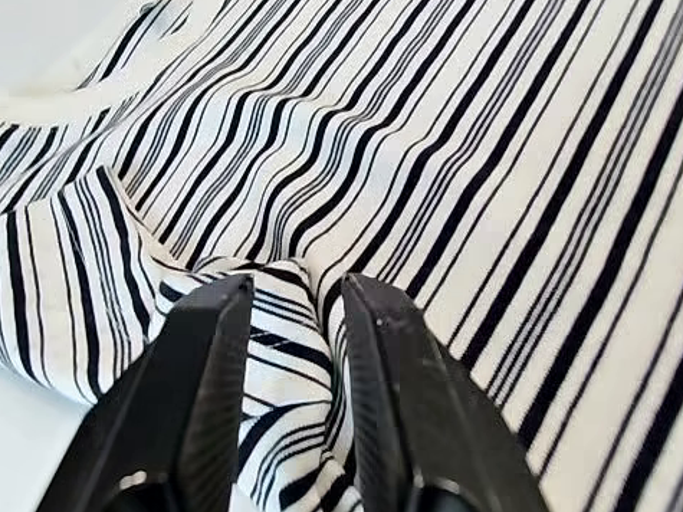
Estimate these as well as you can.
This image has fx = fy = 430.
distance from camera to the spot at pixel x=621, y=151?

13.7 cm

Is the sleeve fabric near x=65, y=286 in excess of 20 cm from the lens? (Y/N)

N

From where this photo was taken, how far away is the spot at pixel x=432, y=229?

13.9 cm

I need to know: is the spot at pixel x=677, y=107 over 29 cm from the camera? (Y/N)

N

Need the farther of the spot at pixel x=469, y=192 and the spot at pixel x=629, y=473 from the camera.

the spot at pixel x=469, y=192

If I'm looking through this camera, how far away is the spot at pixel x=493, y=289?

12.5 cm

